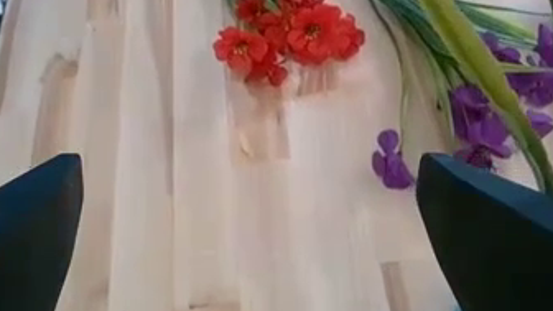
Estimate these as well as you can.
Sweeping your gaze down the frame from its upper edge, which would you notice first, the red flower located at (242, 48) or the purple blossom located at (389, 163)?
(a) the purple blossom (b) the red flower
b
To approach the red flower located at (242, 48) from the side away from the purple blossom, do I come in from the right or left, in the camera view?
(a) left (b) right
a
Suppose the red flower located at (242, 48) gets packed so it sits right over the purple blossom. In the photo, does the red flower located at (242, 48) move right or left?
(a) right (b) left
a
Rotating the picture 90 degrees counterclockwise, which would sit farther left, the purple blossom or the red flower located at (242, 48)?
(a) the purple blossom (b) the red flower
b
